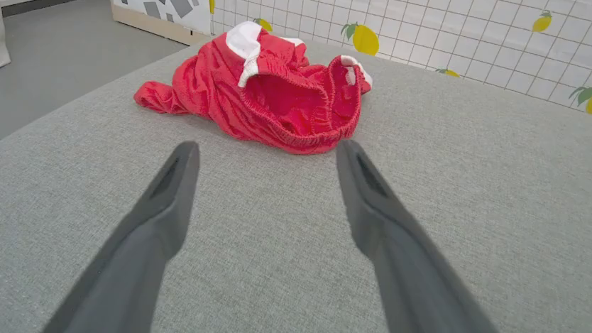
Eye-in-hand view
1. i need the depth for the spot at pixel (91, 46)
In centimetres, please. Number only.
112.6
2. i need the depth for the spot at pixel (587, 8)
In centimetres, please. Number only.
71.1
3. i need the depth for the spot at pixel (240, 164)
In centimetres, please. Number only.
28.3
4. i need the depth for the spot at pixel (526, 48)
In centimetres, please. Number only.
79.6
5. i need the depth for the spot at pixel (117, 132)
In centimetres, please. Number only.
29.5
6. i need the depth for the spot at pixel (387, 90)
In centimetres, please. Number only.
40.4
